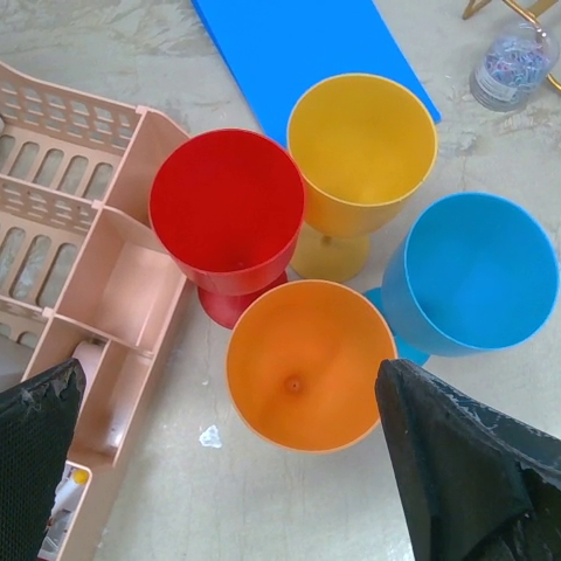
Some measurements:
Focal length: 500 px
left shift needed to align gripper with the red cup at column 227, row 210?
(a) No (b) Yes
b
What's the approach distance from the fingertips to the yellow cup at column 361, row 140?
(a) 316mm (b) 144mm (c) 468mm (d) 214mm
d
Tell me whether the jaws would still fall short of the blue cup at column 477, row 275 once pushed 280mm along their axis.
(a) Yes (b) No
b
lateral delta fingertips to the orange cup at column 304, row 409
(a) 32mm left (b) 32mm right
b
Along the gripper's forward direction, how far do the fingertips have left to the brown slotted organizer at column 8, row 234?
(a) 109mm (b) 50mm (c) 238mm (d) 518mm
c
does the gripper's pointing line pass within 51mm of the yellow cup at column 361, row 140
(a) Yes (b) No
b
